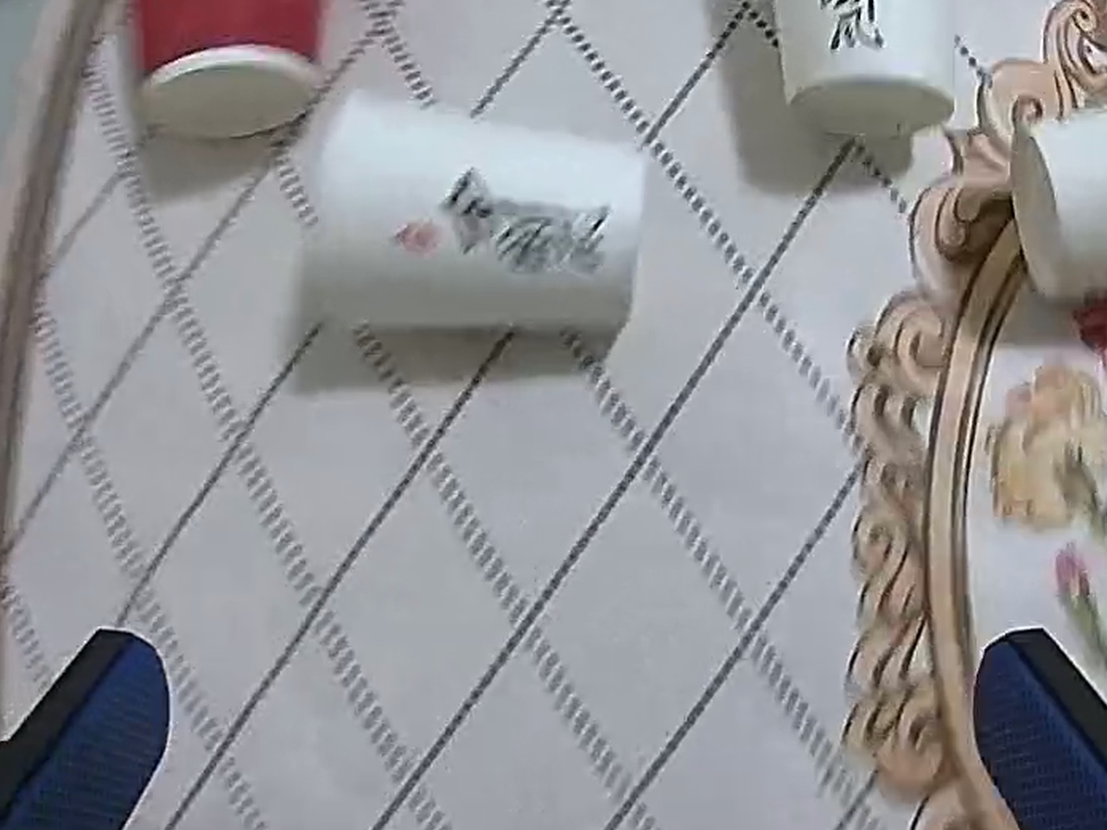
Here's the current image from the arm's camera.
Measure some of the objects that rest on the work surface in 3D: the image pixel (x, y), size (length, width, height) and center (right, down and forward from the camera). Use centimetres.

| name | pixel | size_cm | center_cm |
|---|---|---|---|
| white paper cup | [425, 218] | [9.1, 5.7, 7.0] | [-2.0, -5.2, 28.5] |

